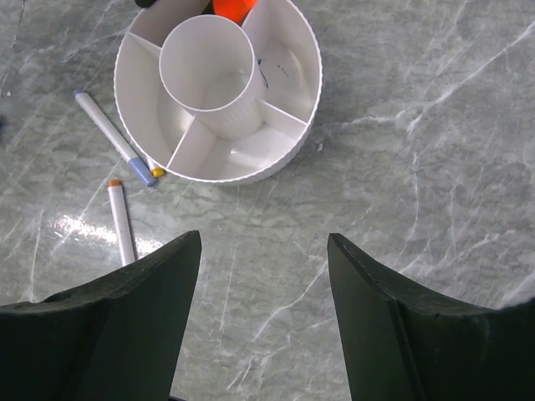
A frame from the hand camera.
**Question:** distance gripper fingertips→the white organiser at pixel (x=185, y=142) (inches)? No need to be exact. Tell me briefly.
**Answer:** About 5 in straight-line.

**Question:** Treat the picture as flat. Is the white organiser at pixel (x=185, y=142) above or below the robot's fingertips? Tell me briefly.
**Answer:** In the picture, the white organiser at pixel (x=185, y=142) is above the robot's fingertips.

